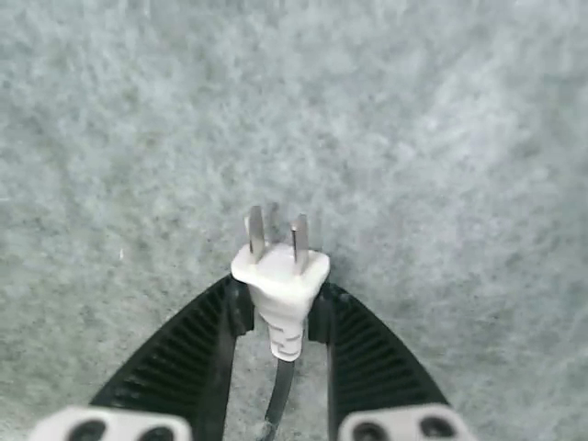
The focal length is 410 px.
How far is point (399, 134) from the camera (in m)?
0.094
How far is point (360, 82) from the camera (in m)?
0.090
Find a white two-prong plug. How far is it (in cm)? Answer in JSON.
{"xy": [285, 276], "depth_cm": 10.4}
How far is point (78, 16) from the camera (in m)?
0.093
